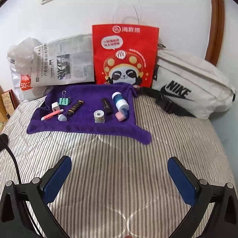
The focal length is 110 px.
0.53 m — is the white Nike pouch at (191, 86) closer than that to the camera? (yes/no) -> Yes
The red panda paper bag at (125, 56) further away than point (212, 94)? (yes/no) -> Yes
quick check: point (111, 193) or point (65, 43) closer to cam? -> point (111, 193)
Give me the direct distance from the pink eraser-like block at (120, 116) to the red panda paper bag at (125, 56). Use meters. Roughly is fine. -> 0.22
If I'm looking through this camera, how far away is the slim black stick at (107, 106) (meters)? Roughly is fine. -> 0.36
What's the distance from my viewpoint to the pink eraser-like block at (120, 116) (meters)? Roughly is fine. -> 0.32
